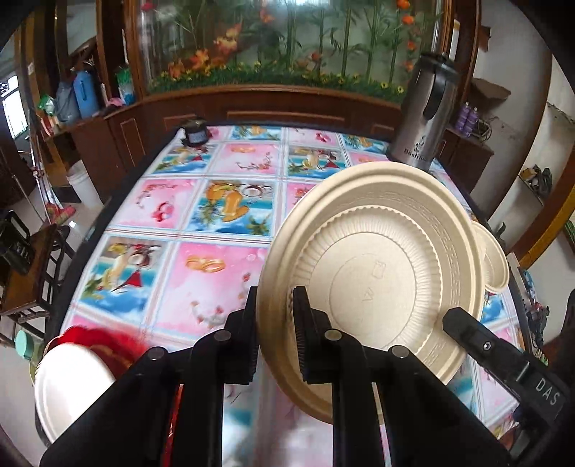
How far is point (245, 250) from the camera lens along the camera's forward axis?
11.60 inches

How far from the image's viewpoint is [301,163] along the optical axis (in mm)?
441

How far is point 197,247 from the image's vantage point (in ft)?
0.97

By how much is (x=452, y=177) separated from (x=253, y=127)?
0.59 metres

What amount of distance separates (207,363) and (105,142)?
1.59 meters

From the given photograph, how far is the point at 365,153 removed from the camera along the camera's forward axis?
495mm

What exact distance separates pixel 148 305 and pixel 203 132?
408mm

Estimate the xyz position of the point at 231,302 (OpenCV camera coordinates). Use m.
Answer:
(-0.052, 0.078, 0.246)

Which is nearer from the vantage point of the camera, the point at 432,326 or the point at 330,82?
the point at 432,326

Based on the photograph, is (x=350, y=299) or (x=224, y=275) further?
(x=224, y=275)

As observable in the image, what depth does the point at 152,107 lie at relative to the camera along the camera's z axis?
1.04 meters

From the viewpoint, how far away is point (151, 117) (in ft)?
3.58

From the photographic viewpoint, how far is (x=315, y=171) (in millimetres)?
424

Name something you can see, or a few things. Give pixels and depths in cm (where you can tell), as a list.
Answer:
- small dark jar (196, 133): 45.9 cm
- beige ribbed bowl (374, 280): 14.1 cm
- steel thermos jug (424, 118): 34.6 cm
- white plate (72, 384)

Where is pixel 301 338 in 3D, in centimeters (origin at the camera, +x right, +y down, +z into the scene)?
(1.0, 4.0, 7.9)

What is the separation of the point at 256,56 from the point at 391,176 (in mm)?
1268

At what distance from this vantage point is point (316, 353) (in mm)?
71
